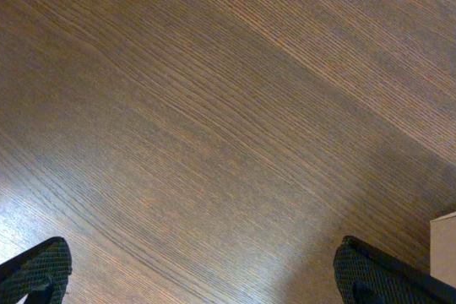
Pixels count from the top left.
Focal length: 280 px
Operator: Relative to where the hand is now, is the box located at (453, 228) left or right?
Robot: right
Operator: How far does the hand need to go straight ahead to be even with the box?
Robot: around 11.5 cm
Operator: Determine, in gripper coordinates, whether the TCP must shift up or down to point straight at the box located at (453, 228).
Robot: down
